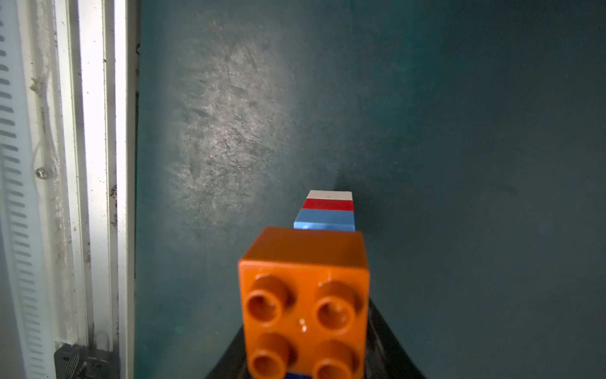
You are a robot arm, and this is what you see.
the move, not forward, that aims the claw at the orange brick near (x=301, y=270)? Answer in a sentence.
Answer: I'd say 0.0 inches to the left and 1.7 inches up.
